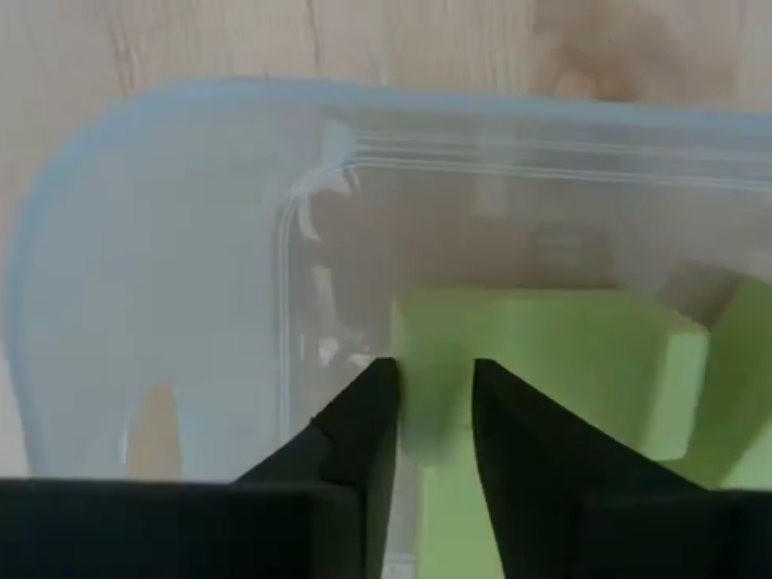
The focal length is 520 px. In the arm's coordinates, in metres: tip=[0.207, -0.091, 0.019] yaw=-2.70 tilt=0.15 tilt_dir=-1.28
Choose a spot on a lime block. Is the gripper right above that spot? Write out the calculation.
Lime block: pixel (552, 362)
Spot straight below the gripper: (434, 381)
Error right in the picture ~ 0.029 m
Error up in the picture ~ 0.000 m
Picture right, in the arm's axes = (cos(yaw), sin(yaw)) = (cos(-2.70), sin(-2.70)) = (-0.904, -0.427)
Picture up, in the arm's axes = (-sin(yaw), cos(yaw)) = (0.427, -0.904)
Move = error right * picture right + error up * picture up = 0.029 * (-0.904, -0.427) + 0.000 * (0.427, -0.904) = (-0.026, -0.012) m
Target = tip + move = (0.207, -0.091) + (-0.026, -0.012) = (0.181, -0.103) m
Distance to move = sqrt((-0.026)**2 + (-0.012)**2) = 0.029 m
Lined up (within 0.02 m)? 0.029 >= 0.02, so no
